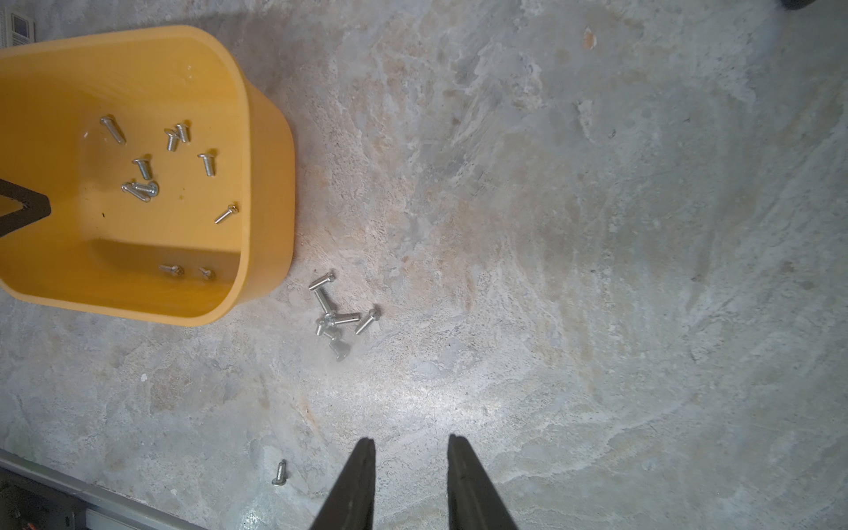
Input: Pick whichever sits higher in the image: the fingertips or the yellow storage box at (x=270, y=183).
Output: In the image, the yellow storage box at (x=270, y=183) appears higher than the fingertips.
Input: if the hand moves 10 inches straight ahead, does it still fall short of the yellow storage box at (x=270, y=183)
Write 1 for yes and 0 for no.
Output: 0
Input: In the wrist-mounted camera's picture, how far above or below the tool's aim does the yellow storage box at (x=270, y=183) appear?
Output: Approximately 2.1 inches up.
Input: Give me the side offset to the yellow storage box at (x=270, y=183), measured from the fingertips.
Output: I'd say 3.7 inches left.
